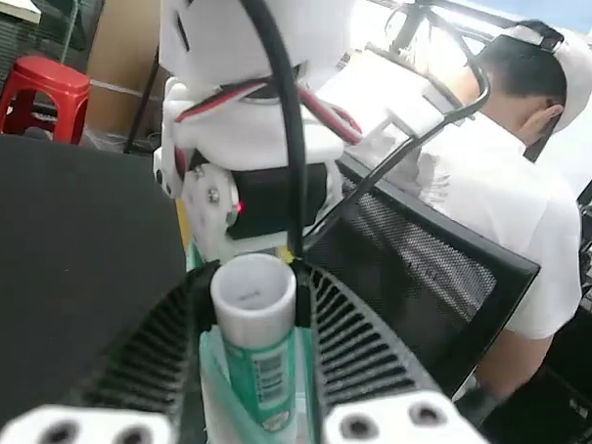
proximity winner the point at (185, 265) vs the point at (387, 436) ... the point at (387, 436)
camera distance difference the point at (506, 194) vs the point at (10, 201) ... 198 mm
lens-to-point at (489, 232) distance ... 661 mm
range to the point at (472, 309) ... 593 mm
